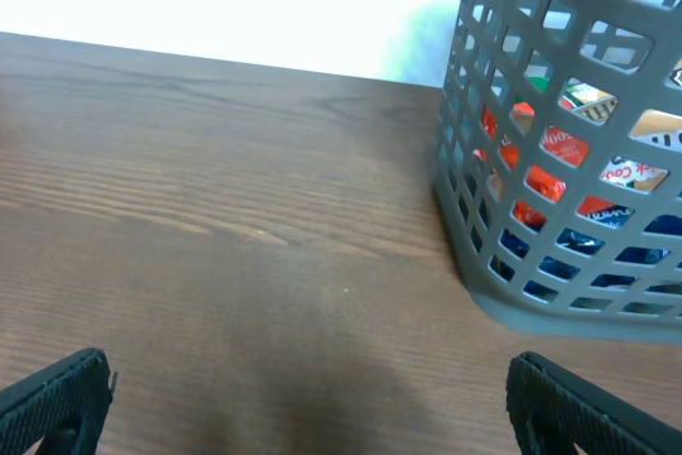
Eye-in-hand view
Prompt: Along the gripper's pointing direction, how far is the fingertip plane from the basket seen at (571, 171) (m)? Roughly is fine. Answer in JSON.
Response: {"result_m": 0.11}

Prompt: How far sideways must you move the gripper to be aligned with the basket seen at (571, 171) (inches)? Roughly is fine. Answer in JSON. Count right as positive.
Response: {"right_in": 5}

